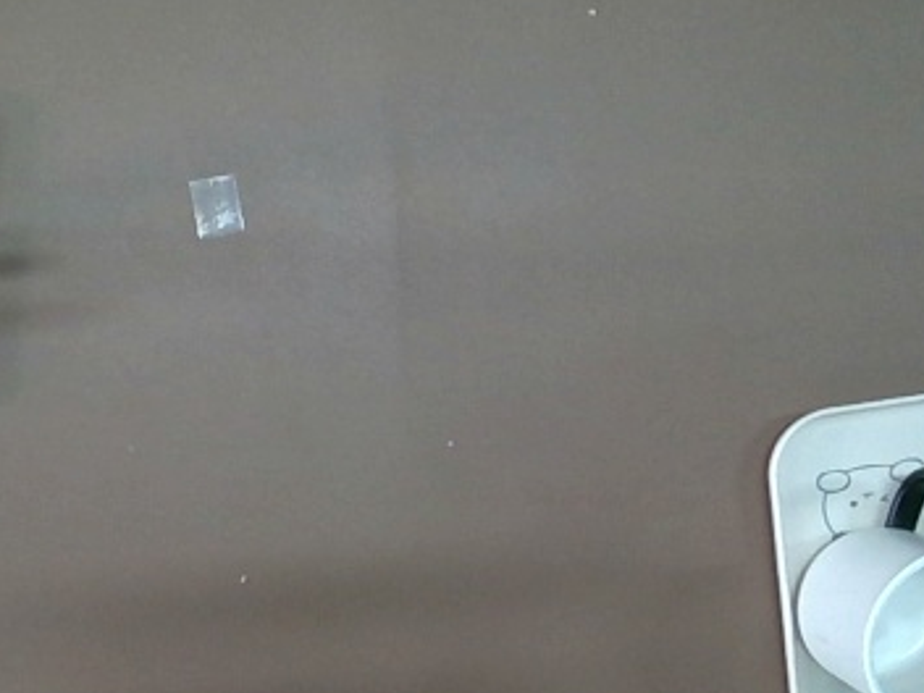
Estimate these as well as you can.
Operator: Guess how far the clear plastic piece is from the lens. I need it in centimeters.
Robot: The distance between the lens and the clear plastic piece is 52.3 cm.
